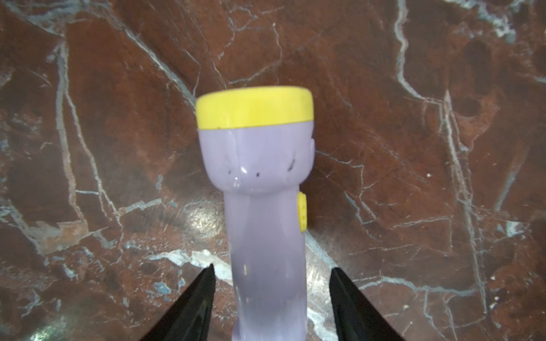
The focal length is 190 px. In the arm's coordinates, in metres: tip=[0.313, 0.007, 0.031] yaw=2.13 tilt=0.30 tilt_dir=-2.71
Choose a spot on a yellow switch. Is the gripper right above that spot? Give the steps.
Yellow switch: pixel (302, 198)
Going straight down, the gripper lands at: (271, 277)
Error right in the image ~ 0.013 m
Error up in the image ~ 0.041 m
Image right, in the arm's axes = (cos(yaw), sin(yaw)) = (cos(2.13), sin(2.13)) = (-0.531, 0.848)
Image up, in the arm's axes = (-sin(yaw), cos(yaw)) = (-0.848, -0.531)
Move = error right * image right + error up * image up = 0.013 * (-0.531, 0.848) + 0.041 * (-0.848, -0.531) = (-0.042, -0.011) m
New position = tip + move = (0.313, 0.007) + (-0.042, -0.011) = (0.271, -0.004) m
Length of the move = sqrt((-0.042)**2 + (-0.011)**2) = 0.043 m
Lined up (within 0.02 m)? 0.043 >= 0.02, so no
